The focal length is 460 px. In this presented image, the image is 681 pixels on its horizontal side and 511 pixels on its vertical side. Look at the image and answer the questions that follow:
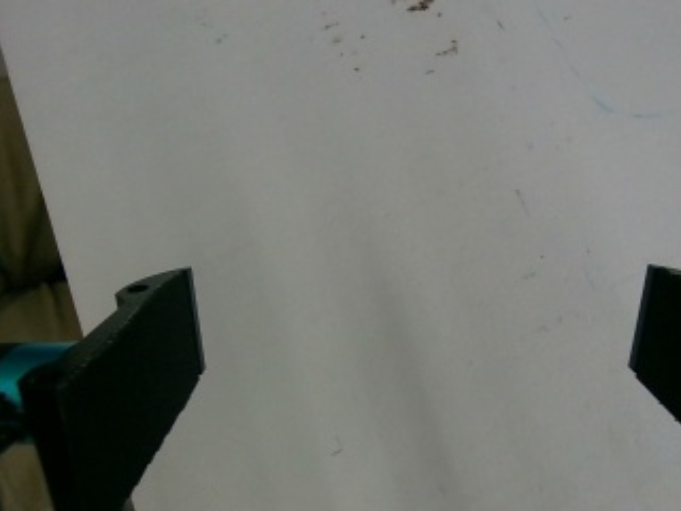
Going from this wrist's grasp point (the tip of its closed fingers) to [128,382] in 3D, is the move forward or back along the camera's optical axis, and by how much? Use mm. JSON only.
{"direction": "back", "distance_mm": 37}

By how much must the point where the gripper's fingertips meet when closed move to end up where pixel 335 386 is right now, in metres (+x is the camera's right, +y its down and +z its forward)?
(-0.017, 0.058, 0.118)

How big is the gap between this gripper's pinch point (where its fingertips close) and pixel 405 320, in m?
0.13

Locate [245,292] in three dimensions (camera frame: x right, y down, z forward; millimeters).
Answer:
(-48, 19, 242)

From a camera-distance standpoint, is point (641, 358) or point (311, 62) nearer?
point (641, 358)

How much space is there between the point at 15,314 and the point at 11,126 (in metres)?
0.16

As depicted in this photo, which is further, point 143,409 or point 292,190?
point 292,190

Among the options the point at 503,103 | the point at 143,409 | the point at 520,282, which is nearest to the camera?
the point at 143,409

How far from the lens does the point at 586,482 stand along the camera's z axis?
21.1 cm

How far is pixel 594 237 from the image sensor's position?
9.21 inches

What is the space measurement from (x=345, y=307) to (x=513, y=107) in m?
0.14

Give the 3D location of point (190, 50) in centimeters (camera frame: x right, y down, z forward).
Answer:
(-8.7, -12.0, 27.4)

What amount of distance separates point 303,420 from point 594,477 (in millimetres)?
142

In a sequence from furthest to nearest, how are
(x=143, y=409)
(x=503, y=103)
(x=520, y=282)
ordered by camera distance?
(x=503, y=103) > (x=520, y=282) > (x=143, y=409)

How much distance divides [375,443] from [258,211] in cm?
13.3

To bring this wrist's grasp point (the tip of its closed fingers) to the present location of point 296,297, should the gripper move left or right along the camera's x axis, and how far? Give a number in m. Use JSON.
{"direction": "left", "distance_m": 0.037}

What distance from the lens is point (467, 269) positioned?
9.29 inches

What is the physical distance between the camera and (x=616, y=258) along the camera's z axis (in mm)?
231

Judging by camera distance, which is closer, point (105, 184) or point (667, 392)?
point (667, 392)

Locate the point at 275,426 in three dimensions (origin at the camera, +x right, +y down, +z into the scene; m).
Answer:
(-0.031, 0.084, 0.228)

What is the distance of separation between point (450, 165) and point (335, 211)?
0.07 meters

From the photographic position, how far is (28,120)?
0.27 metres

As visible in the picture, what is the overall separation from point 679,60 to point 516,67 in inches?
3.66

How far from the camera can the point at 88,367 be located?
65 mm

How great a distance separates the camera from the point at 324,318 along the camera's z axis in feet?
0.78

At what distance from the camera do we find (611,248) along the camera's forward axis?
0.23 m

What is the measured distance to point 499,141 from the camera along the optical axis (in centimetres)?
24.8
